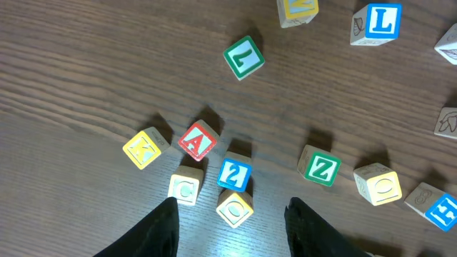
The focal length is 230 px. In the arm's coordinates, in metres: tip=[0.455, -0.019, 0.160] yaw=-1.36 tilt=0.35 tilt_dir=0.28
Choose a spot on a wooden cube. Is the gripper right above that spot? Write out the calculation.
Wooden cube: at (186, 179)
Spot straight below the gripper: (232, 142)
Gap right in the picture ≈ -0.046 m
Gap up in the picture ≈ -0.033 m
Picture right, in the arm's axes = (cos(yaw), sin(yaw)) = (cos(-1.36), sin(-1.36)) = (0.209, -0.978)
Picture up, in the arm's axes = (-sin(yaw), cos(yaw)) = (0.978, 0.209)
Move = gap right * picture right + gap up * picture up = -0.046 * (0.209, -0.978) + (-0.033) * (0.978, 0.209) = (-0.042, 0.038) m
Goal = tip + move = (0.455, -0.019) + (-0.042, 0.038) = (0.413, 0.019) m
Distance to move = sqrt((-0.042)^2 + 0.038^2) = 0.057 m
Lined up (within 0.02 m)? 0.057 >= 0.02, so no
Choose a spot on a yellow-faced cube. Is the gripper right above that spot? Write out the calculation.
Yellow-faced cube: at (376, 178)
Spot straight below the gripper: (232, 142)
Gap right in the picture ≈ 0.143 m
Gap up in the picture ≈ -0.028 m
Picture right, in the arm's axes = (cos(yaw), sin(yaw)) = (cos(-1.36), sin(-1.36)) = (0.209, -0.978)
Picture up, in the arm's axes = (-sin(yaw), cos(yaw)) = (0.978, 0.209)
Move = gap right * picture right + gap up * picture up = 0.143 * (0.209, -0.978) + (-0.028) * (0.978, 0.209) = (0.003, -0.146) m
Goal = tip + move = (0.455, -0.019) + (0.003, -0.146) = (0.458, -0.165) m
Distance to move = sqrt(0.003^2 + (-0.146)^2) = 0.146 m
Lined up (within 0.02 m)? 0.146 >= 0.02, so no
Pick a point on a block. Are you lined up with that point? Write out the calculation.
Block: at (376, 21)
Spot straight below the gripper: (232, 142)
Gap right in the picture ≈ 0.129 m
Gap up in the picture ≈ 0.121 m
Picture right, in the arm's axes = (cos(yaw), sin(yaw)) = (cos(-1.36), sin(-1.36)) = (0.209, -0.978)
Picture up, in the arm's axes = (-sin(yaw), cos(yaw)) = (0.978, 0.209)
Move = gap right * picture right + gap up * picture up = 0.129 * (0.209, -0.978) + 0.121 * (0.978, 0.209) = (0.145, -0.101) m
Goal = tip + move = (0.455, -0.019) + (0.145, -0.101) = (0.600, -0.120) m
Distance to move = sqrt(0.145^2 + (-0.101)^2) = 0.177 m
Lined up (within 0.02 m)? 0.177 >= 0.02, so no
